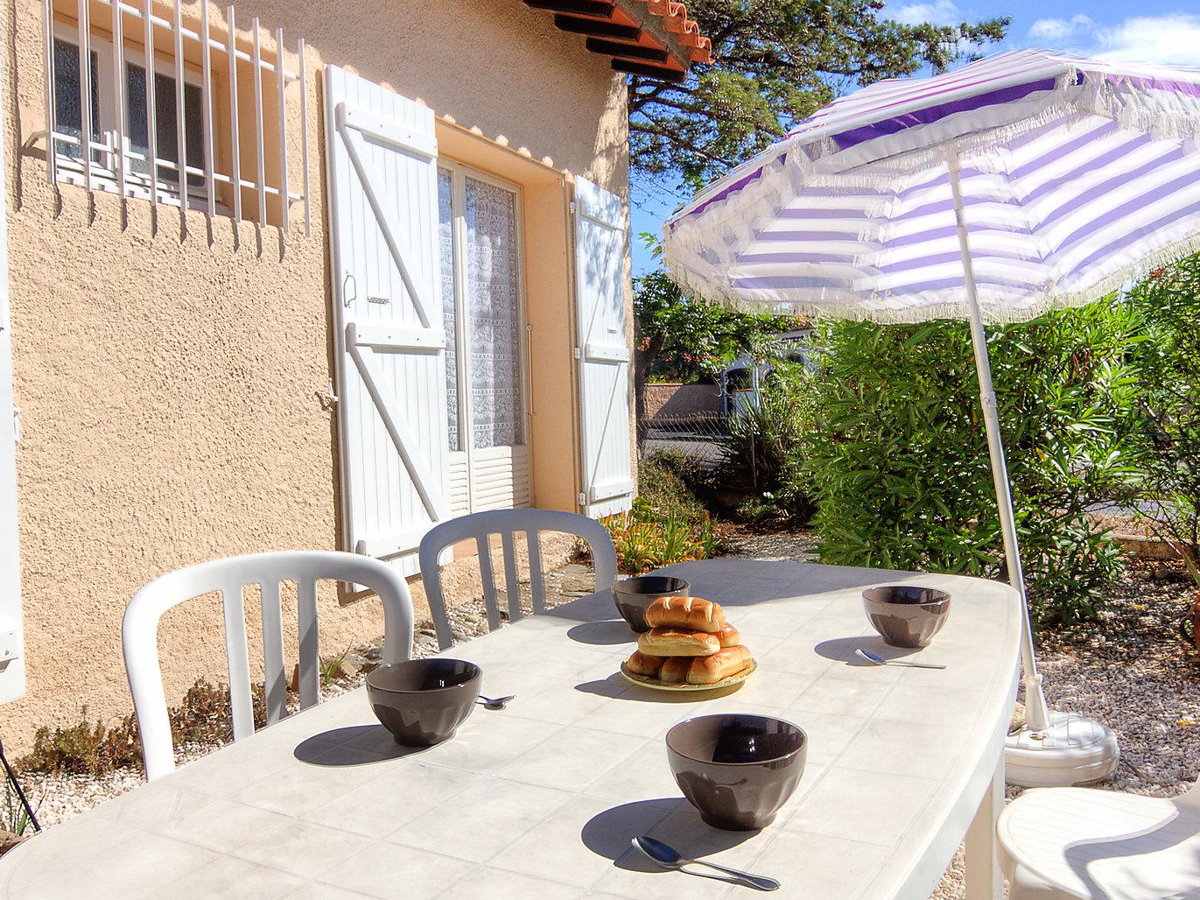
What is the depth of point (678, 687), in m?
1.60
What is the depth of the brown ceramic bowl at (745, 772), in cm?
109.8
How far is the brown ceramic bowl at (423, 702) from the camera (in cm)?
138.4
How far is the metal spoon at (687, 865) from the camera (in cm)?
102.9
